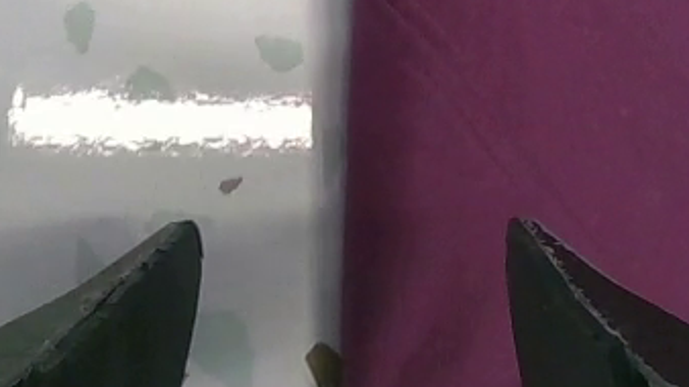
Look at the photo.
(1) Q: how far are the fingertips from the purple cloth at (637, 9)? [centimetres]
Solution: 12.6
